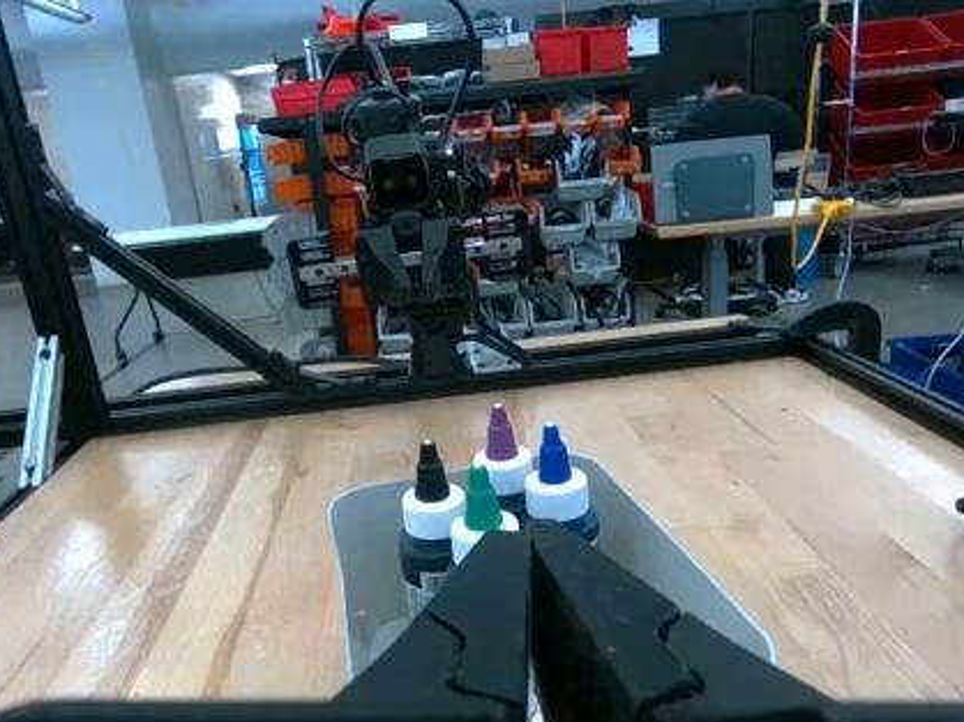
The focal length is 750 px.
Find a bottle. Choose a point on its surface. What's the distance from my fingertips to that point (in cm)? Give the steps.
Where the fingertips would meet: at (525, 546), depth ≈ 10.9 cm
Bottle: at (559, 483), depth ≈ 32.3 cm
Forward = object depth − fingertip depth = 32.3 − 10.9 = 21.4 cm
Right of the fingertips ≈ 3.5 cm
Down from the fingertips ≈ 0.9 cm
Distance = √(forward² + right² + down²) = √(21.4² + 3.5² + 0.9²) = 21.7 cm
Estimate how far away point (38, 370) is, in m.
0.69
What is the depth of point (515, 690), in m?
0.06
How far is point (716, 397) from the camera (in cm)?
67.2
